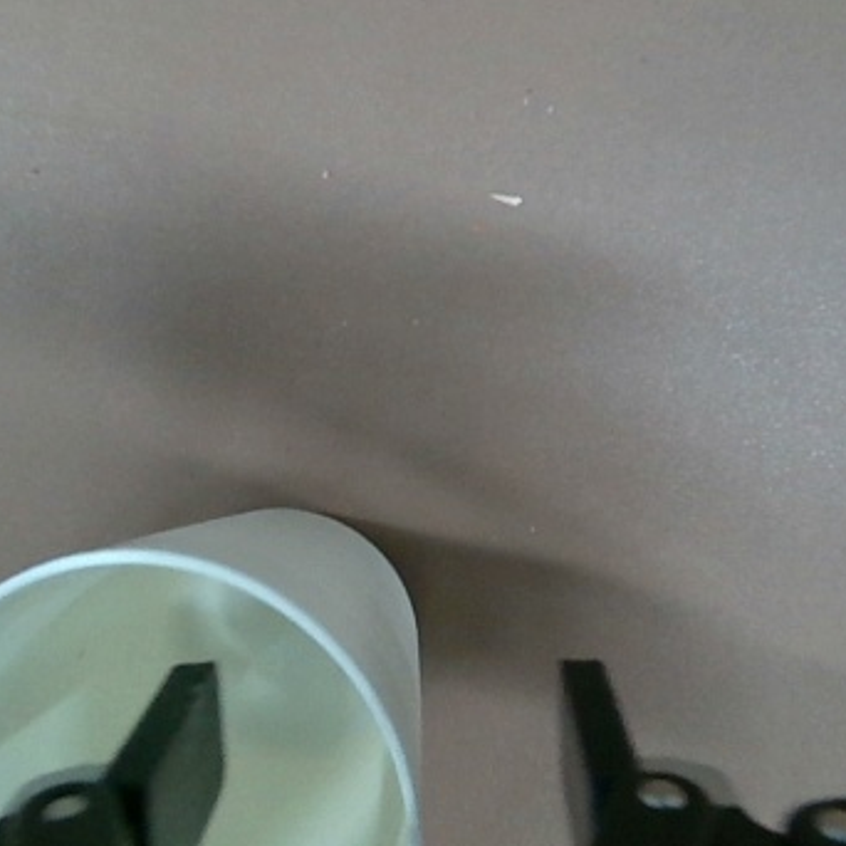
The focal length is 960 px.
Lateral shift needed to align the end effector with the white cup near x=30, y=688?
59 millimeters to the left
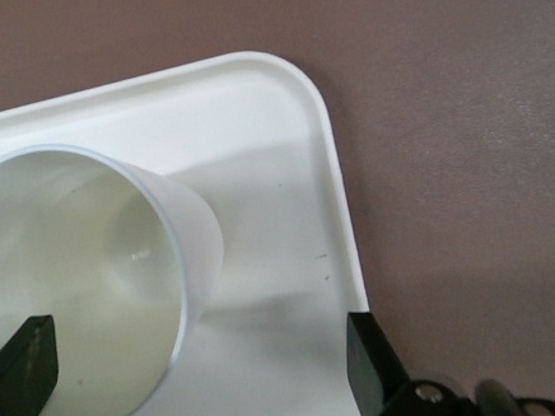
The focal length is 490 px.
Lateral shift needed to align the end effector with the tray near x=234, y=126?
12 millimeters to the right
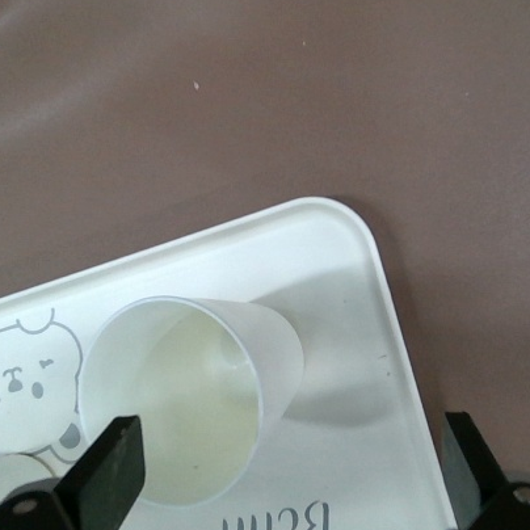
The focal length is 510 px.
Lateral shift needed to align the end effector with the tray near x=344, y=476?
21 millimeters to the right
